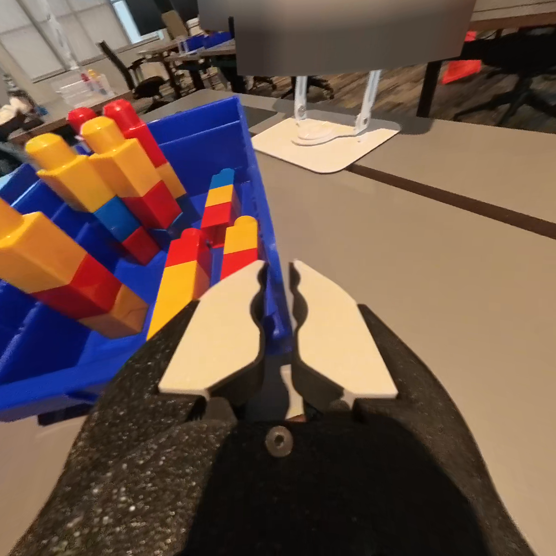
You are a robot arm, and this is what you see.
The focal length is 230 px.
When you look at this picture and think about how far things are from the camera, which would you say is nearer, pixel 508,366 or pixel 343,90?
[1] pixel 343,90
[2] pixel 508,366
[2] pixel 508,366
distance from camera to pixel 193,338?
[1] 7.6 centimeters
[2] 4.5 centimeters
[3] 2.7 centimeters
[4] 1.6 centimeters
[1] 7.6 centimeters
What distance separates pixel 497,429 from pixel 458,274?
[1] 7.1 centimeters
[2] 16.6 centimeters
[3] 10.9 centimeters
[3] 10.9 centimeters
